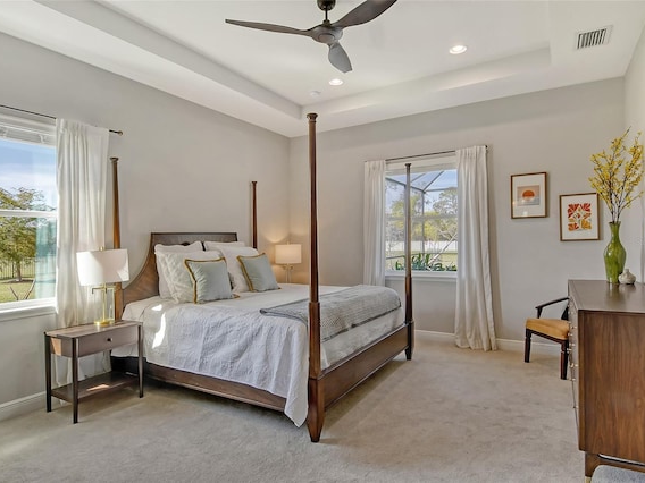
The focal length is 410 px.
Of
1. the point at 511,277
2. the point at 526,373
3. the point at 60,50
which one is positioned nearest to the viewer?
the point at 60,50

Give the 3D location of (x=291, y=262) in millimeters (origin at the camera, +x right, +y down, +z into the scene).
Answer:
(-419, 279, 5444)

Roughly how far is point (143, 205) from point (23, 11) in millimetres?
1752

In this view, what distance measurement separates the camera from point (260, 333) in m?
2.73

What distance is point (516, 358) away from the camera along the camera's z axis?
424 centimetres

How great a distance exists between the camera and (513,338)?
15.0 feet

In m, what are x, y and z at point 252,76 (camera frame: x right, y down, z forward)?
(-0.73, -1.72, 4.26)

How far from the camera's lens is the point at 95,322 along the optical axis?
126 inches

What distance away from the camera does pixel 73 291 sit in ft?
10.6

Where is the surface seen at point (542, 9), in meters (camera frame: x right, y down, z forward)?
(1.64, -1.74, 3.12)

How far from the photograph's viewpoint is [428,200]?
5.18 meters

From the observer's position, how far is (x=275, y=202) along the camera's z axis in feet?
19.0

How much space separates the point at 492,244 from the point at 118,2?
416 cm

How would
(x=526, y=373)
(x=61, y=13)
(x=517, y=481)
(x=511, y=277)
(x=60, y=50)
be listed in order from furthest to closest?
(x=511, y=277) > (x=526, y=373) > (x=60, y=50) > (x=61, y=13) > (x=517, y=481)

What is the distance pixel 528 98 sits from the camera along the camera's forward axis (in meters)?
4.44

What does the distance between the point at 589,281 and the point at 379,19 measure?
2.63 m

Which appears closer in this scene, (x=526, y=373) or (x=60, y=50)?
(x=60, y=50)

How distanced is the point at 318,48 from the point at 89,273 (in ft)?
8.74

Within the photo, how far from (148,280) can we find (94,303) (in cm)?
55

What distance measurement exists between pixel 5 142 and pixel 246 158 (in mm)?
2680

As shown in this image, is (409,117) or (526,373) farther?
(409,117)

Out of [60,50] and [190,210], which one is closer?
[60,50]

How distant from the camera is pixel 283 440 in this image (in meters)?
2.55
